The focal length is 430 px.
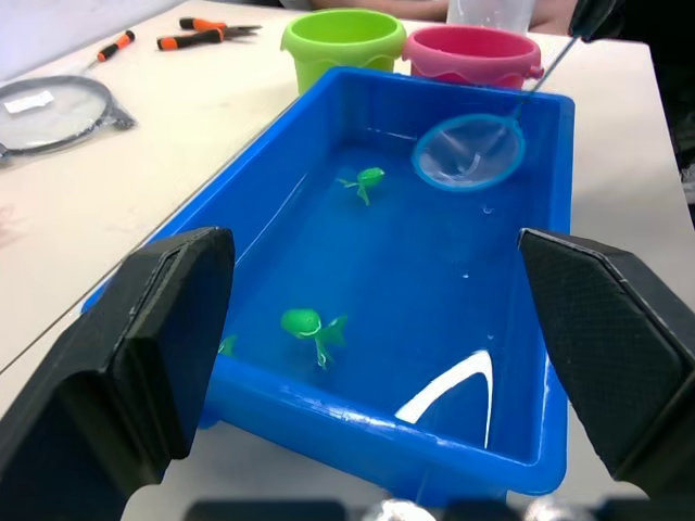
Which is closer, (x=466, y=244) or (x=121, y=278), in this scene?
(x=121, y=278)

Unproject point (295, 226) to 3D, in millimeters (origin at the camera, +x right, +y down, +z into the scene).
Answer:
(-34, -24, 306)

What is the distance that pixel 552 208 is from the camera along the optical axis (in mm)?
219

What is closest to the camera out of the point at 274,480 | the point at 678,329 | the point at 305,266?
the point at 678,329

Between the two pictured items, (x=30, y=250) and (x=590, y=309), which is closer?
(x=590, y=309)

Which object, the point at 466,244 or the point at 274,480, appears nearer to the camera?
the point at 274,480

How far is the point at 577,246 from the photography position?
76 mm

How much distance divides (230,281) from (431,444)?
8.9 cm

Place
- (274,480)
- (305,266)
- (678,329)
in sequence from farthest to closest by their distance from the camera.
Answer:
(305,266) > (274,480) > (678,329)

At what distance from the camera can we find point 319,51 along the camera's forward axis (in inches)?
14.13

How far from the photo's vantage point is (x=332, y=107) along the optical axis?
0.349 meters

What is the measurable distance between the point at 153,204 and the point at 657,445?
0.364 m

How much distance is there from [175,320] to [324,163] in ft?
1.002

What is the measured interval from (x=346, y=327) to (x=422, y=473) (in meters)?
0.101

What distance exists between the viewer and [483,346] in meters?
0.231

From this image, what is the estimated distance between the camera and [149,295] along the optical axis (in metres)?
0.063

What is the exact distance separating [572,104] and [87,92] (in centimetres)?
51.5

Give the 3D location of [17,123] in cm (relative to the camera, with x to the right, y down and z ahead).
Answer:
(-34.6, -14.5, 44.9)

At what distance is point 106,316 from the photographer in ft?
0.197

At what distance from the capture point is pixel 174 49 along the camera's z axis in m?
0.610

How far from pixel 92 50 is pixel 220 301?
688 mm

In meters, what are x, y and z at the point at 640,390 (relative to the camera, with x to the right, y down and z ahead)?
(0.044, 0.019, 0.061)

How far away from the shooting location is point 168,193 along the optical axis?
14.31 inches
